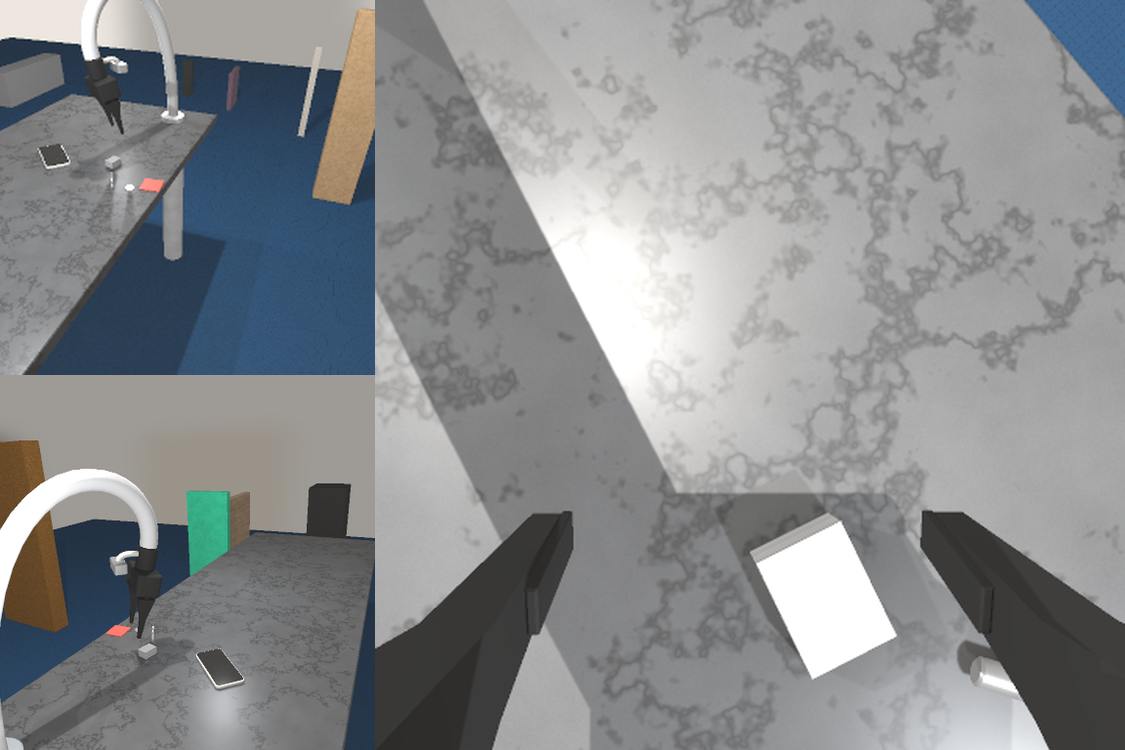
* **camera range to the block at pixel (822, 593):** 0.242 m
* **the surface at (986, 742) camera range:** 0.265 m
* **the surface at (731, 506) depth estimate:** 0.259 m
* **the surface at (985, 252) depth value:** 0.272 m
